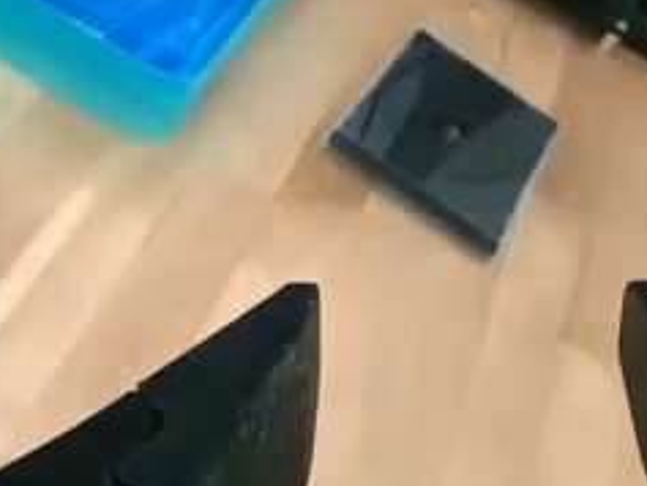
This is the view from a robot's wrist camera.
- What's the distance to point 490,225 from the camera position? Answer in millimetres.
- 542 millimeters.
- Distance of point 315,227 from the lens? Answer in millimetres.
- 508 millimeters.
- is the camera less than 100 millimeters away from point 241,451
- Yes.
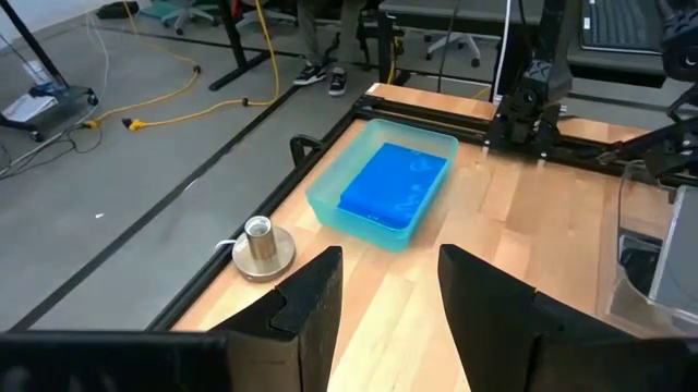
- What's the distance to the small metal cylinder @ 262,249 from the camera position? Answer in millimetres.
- 535 millimeters.
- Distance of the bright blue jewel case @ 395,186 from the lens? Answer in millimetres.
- 624 millimeters.
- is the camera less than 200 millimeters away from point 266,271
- No.
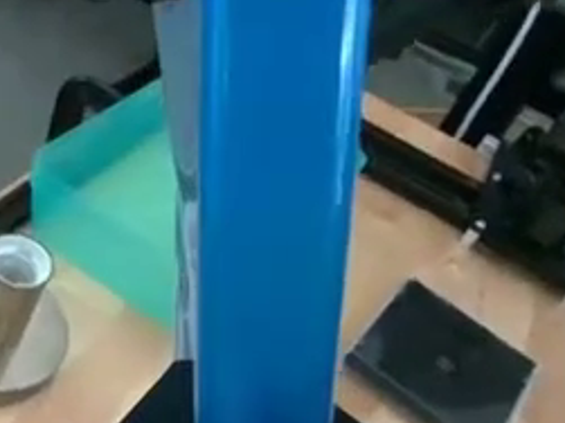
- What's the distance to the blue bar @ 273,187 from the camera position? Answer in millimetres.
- 59 millimeters.
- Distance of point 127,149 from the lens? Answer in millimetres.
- 631 millimeters.
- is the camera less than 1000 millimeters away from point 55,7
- No.
